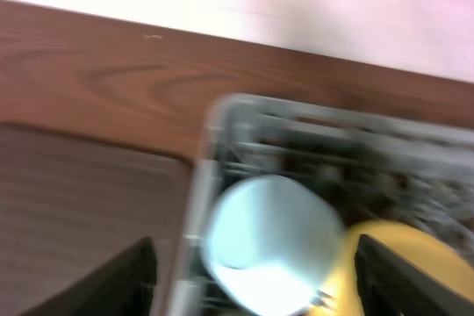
(1) how far is the hand from the light blue bowl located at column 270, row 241 at the finger tips
Use inches.
Solution: The gap from the gripper tips to the light blue bowl is around 4.7 in.
